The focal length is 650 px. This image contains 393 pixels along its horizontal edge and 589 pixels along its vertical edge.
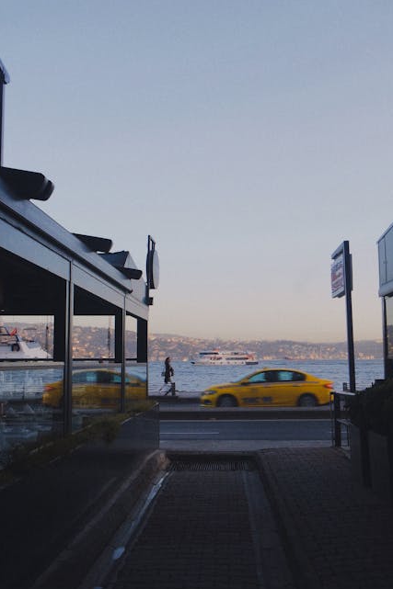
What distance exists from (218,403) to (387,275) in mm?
13526

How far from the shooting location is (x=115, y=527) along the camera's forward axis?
6.97 meters

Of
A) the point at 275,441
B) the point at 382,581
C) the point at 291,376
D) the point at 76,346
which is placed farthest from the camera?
the point at 291,376

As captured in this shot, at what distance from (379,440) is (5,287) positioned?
542 cm

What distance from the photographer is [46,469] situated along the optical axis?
5.72 metres

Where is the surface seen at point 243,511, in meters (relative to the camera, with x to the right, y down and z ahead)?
(0.56, 2.59, 7.82)

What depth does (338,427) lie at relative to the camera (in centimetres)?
1251

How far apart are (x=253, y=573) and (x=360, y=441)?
10.8ft

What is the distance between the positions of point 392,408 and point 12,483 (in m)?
4.03

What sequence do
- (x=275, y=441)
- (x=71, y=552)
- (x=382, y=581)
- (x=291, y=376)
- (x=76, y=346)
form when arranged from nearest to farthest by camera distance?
(x=382, y=581) → (x=71, y=552) → (x=76, y=346) → (x=275, y=441) → (x=291, y=376)

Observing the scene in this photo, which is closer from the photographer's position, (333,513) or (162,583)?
(162,583)

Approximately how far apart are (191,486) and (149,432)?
2.42 m

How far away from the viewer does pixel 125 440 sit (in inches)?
360

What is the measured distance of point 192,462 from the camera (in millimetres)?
11953

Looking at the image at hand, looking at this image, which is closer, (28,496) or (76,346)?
(28,496)

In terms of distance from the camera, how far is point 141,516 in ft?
25.0

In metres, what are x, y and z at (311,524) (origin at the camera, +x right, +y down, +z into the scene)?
(1.11, 2.23, 6.37)

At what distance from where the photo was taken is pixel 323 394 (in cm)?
2284

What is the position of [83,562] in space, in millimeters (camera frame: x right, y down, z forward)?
(-955, 2268, 5557)

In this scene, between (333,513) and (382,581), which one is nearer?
(382,581)

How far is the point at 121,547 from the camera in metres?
6.37

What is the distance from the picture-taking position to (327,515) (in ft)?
22.0

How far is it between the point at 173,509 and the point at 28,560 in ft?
10.9
